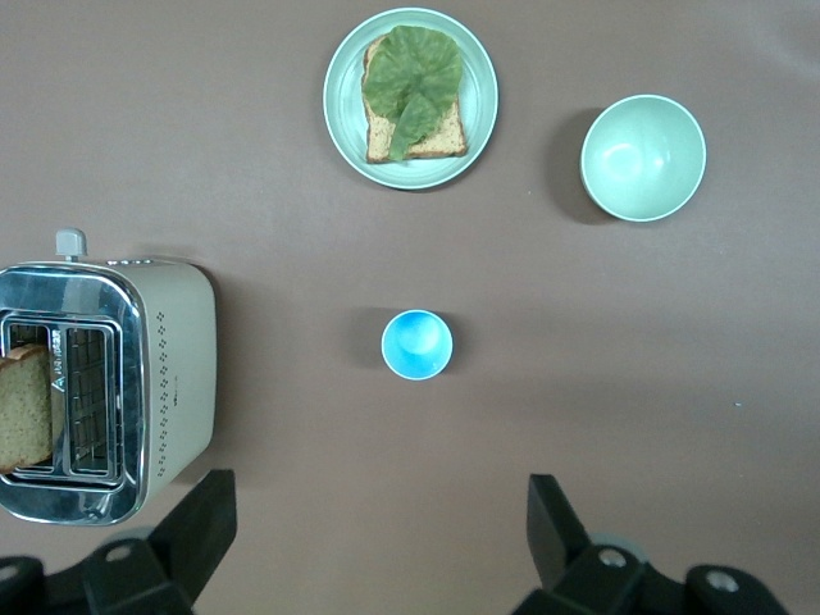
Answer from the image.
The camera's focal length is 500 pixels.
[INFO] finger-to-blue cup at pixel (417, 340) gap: 18 inches.
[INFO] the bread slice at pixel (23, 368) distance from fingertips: 17 inches.
